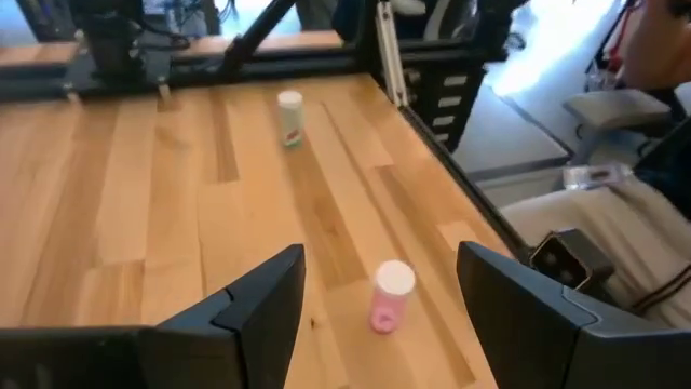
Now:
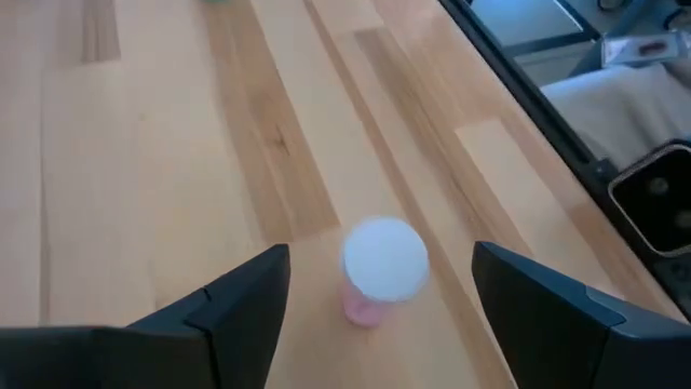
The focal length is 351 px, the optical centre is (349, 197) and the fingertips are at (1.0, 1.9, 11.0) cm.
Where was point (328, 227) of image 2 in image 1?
[362, 279]
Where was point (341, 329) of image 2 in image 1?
[370, 336]
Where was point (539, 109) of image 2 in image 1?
[491, 216]
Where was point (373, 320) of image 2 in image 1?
[389, 326]
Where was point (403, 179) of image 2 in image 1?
[405, 253]
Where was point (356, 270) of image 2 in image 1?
[376, 284]
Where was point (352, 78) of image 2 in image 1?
[374, 195]
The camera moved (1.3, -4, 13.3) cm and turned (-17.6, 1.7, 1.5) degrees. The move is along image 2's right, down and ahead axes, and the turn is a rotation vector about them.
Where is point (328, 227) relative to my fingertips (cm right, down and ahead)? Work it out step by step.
In image 1: (362, 279)
Lens distortion: small
Corrected for the turn = (362, 279) rotated by (17.6, -1.7, -1.5) degrees = (352, 169)
Parallax in y = 169 − 227 = -58 px
Pixels from centre = 169 − 197 = -28 px
Depth = (focal length × move down − pixels from centre × move ahead) / parallax = (351 × (-4) − (-28) × 13.3) / (-58) = (-1404 − (-372.4)) / (-58) = -1031.6 / (-58) = 17.8 cm
Right of the camera = (x − centre x) × depth / focal length = (328 − 349) × 17.8 / 351 = -1.1 cm
Down from the camera = (y − centre y) × depth / focal length = (227 − 197) × 17.8 / 351 = 1.5 cm
Offset = (right, down, depth) − fingertips = (-1.1, 1.5, 17.8) − (1.0, 1.9, 11.0) = (-2.1, -0.4, 6.8) cm
Between the fingers? no
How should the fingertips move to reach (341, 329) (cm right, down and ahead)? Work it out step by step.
In image 1: (370, 336)
Lens distortion: small
Corrected for the turn = (370, 336) rotated by (17.6, -1.7, -1.5) degrees = (360, 221)
Parallax in y = 221 − 329 = -108 px
Pixels from centre = 221 − 197 = 24 px
Depth = (focal length × move down − pixels from centre × move ahead) / parallax = (351 × (-4) − 24 × 13.3) / (-108) = (-1404 − 319.2) / (-108) = -1723.2 / (-108) = 16.0 cm
Right of the camera = (x − centre x) × depth / focal length = (341 − 349) × 16.0 / 351 = -0.4 cm
Down from the camera = (y − centre y) × depth / focal length = (329 − 197) × 16.0 / 351 = 6.0 cm
Offset = (right, down, depth) − fingertips = (-0.4, 6.0, 16.0) − (1.0, 1.9, 11.0) = (-1.4, 4.1, 5.0) cm
Between the fingers? no
